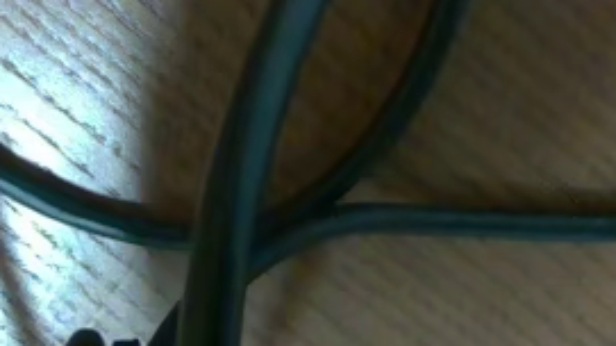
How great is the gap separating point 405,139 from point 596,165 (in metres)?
0.03

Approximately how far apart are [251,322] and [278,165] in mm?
28

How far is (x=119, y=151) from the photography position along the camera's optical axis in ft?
0.38

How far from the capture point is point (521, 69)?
11.8 centimetres

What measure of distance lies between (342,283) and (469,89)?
37mm

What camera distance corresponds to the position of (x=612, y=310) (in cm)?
13.2

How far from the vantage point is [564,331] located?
133 mm

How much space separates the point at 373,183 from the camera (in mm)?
122

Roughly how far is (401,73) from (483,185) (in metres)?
0.02

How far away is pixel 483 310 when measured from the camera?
5.13 inches

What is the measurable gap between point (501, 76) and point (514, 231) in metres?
0.02

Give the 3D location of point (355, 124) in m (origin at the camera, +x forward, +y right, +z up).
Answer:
(0.118, 0.007, 0.008)

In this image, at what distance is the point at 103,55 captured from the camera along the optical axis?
110 millimetres

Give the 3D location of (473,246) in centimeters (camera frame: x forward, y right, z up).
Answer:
(12.7, 2.5, -1.1)

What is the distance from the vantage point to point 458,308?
13.0cm

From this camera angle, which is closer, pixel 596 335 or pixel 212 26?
pixel 212 26

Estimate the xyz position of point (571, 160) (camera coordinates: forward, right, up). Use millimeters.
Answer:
(124, 39, 2)

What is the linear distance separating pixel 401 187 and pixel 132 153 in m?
0.04

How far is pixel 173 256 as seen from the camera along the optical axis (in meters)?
0.12
